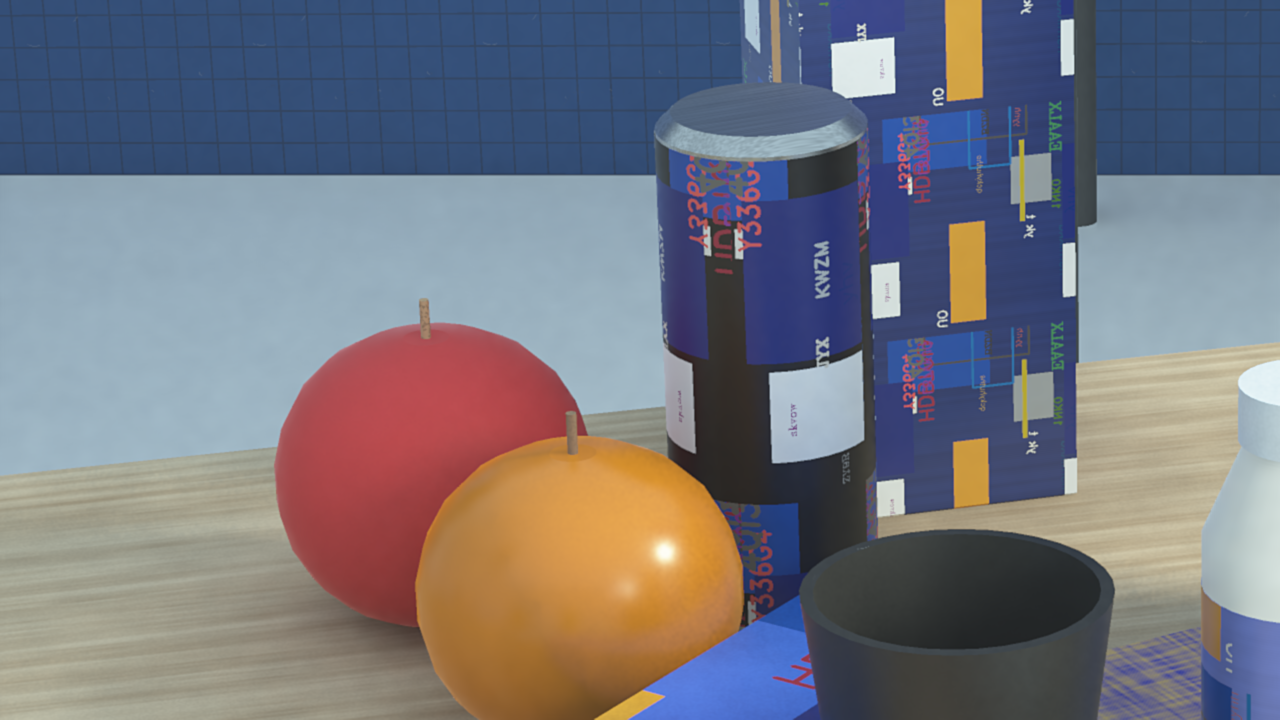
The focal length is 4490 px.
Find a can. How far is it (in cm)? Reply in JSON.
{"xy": [770, 322], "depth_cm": 110.5}
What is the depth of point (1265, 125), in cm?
337.3
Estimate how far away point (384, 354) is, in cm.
113.3
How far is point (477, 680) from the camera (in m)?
1.057
